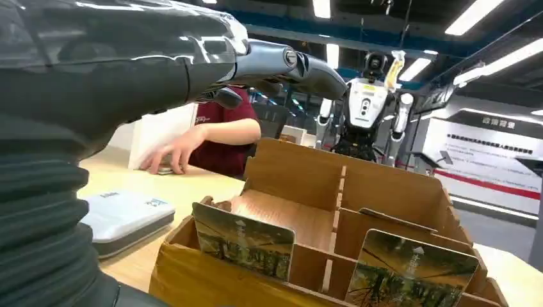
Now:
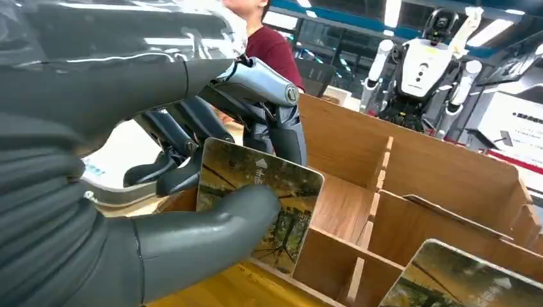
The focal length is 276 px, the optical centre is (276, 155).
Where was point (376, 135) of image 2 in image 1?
[332, 166]
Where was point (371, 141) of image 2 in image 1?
[328, 171]
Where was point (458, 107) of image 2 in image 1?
[400, 134]
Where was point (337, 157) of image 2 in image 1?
[302, 187]
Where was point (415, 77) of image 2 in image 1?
[360, 111]
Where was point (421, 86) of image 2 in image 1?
[367, 118]
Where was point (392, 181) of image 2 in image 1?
[349, 202]
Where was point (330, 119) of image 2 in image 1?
[293, 156]
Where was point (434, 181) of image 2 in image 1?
[381, 198]
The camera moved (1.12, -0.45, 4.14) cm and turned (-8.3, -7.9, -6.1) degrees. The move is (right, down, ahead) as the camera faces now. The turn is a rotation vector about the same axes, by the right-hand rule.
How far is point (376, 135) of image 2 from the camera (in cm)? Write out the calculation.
Match in image 1: (332, 166)
Lens distortion: small
Without the rotation = (332, 166) rotated by (8.3, 7.9, 6.1) degrees = (374, 134)
Shift in x = 374 - 376 = -2 px, too small to triangulate
Depth by eye ≈ 23.1 cm
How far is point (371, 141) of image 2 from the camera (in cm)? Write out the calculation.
Match in image 1: (328, 171)
Lens distortion: small
Without the rotation = (328, 171) rotated by (8.3, 7.9, 6.1) degrees = (369, 139)
Shift in x = 369 - 371 = -2 px, too small to triangulate
Depth by eye ≈ 23.3 cm
